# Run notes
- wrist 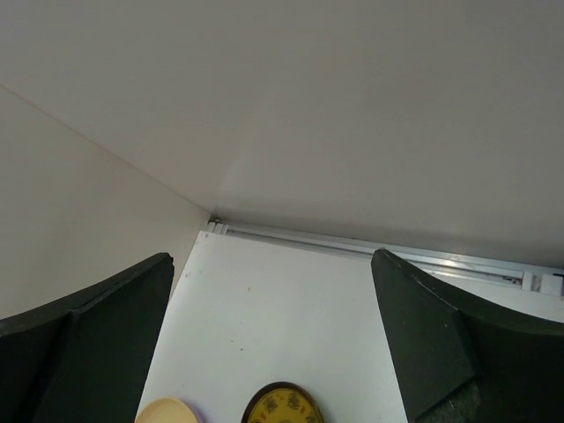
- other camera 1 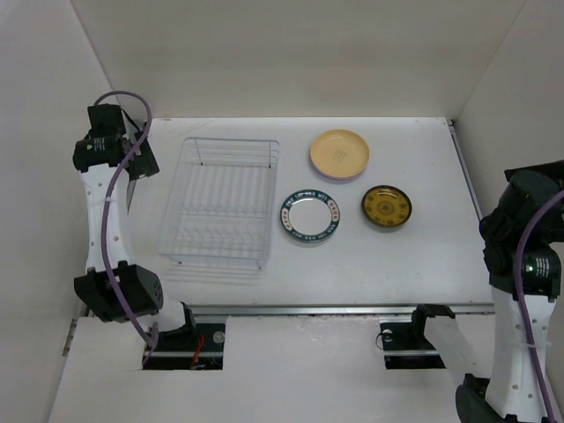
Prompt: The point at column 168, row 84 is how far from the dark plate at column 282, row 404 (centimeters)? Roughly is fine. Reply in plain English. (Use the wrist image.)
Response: I get 47 cm.

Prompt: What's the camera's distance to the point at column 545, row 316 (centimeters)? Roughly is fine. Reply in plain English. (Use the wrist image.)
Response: The camera is 42 cm from the point at column 545, row 316.

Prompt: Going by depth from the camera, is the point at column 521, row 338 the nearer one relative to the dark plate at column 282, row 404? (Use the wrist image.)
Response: Yep

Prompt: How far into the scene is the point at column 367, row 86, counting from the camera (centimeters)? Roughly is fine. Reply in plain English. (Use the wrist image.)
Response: Somewhere near 29 cm.

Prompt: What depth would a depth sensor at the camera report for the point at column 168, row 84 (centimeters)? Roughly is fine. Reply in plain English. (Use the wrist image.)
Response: It's roughly 39 cm from the lens.

